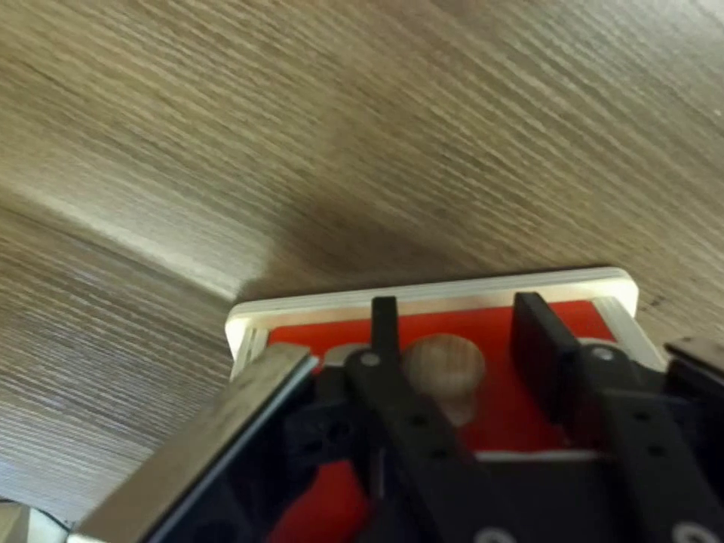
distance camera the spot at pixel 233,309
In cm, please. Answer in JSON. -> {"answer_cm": 21.1}
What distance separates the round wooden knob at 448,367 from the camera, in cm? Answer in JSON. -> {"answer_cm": 15.9}
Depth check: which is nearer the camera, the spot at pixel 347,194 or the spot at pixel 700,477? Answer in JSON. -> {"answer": "spot at pixel 700,477"}
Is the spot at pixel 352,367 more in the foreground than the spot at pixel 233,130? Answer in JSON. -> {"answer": true}
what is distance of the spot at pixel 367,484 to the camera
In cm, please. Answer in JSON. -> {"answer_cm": 11.6}
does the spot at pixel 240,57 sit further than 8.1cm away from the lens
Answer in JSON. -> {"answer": true}
